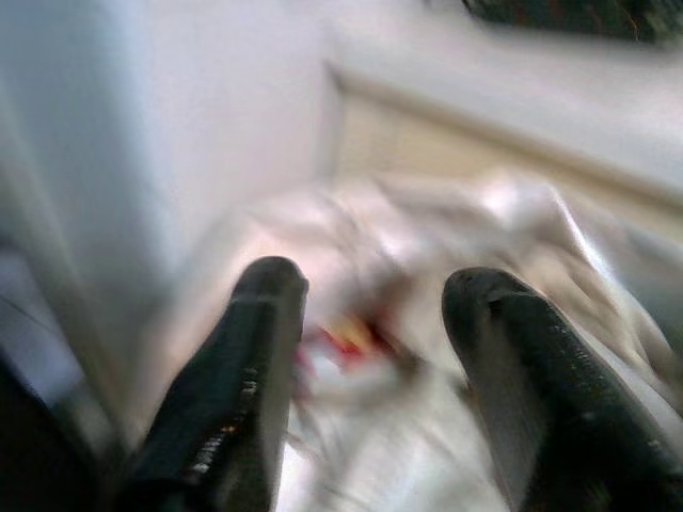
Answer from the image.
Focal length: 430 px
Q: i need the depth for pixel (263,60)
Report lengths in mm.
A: The z-distance from the camera to pixel (263,60) is 300 millimeters.
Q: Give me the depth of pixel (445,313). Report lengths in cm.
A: Pixel (445,313) sits 10.3 centimeters from the camera.
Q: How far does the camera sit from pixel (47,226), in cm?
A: Pixel (47,226) appears at a camera distance of 35.1 centimeters.
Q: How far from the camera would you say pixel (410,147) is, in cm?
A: The camera is separated from pixel (410,147) by 42.4 centimeters.
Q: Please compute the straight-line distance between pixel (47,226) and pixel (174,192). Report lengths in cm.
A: Measured point to point, pixel (47,226) and pixel (174,192) are 15.1 centimeters apart.
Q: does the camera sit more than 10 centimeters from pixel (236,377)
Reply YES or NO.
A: NO
